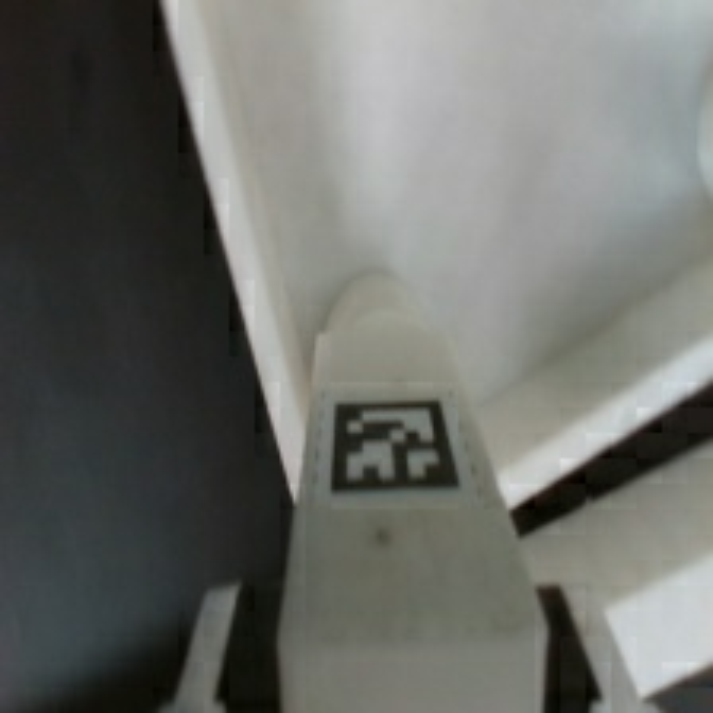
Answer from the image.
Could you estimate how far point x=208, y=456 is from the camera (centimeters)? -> approx. 15.3 centimeters
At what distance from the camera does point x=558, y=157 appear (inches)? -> approx. 5.6 inches
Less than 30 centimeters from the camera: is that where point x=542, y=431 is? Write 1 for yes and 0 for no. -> 1
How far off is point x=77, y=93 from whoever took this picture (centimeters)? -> approx. 13.4 centimeters
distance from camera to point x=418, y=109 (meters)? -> approx. 0.137 meters
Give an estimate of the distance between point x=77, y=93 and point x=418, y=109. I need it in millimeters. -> approx. 91 millimeters
